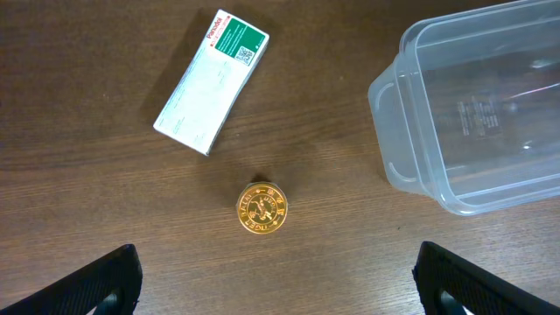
[INFO] white-and-green box pixel: x=212, y=80
[INFO] left or right from the gripper to the small gold round tin at pixel x=262, y=208: Left.
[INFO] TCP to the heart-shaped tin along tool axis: Not in view.
